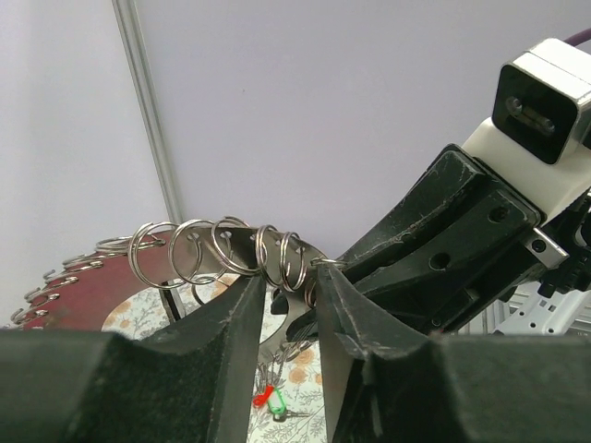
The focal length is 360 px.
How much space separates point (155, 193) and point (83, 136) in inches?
9.48

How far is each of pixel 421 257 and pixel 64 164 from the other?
73.0 cm

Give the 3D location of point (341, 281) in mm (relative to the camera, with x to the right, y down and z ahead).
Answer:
(14, 18, 117)

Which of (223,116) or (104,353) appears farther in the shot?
(223,116)

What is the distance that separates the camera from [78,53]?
0.675 metres

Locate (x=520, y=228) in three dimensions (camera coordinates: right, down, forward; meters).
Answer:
(0.098, 0.001, 0.156)

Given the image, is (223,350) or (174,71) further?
(174,71)

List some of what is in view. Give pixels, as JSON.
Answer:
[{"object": "ring chain", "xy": [217, 255]}]

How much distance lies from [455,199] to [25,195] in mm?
713

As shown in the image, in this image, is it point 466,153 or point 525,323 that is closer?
point 466,153

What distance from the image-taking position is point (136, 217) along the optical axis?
2.849 ft

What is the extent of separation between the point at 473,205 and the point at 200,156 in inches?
30.74

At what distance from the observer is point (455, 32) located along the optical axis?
55.9cm

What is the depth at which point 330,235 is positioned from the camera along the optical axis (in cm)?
83.8

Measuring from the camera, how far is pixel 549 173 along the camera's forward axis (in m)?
0.162

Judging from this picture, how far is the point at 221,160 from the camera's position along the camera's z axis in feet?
2.791

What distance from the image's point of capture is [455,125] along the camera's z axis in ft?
2.050

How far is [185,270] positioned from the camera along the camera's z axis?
0.128 meters
